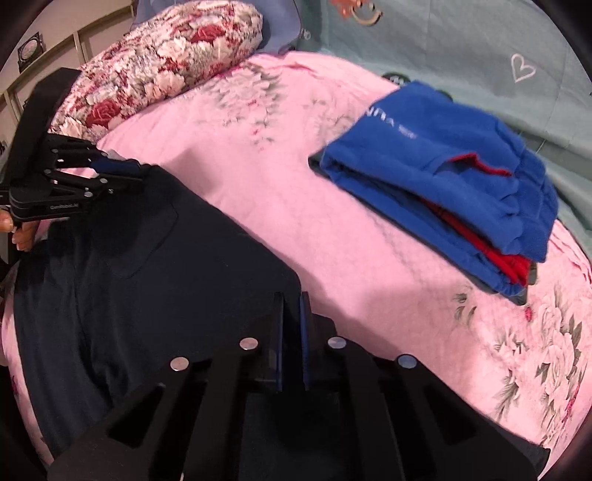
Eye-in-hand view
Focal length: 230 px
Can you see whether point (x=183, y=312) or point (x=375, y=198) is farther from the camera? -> Point (x=375, y=198).
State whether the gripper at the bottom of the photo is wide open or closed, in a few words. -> Closed or nearly closed
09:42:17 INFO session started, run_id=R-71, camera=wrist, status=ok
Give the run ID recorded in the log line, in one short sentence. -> The run ID is R-71.
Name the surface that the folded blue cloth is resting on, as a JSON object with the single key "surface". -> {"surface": "pink floral bedspread"}
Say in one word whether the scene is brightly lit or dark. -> Bright
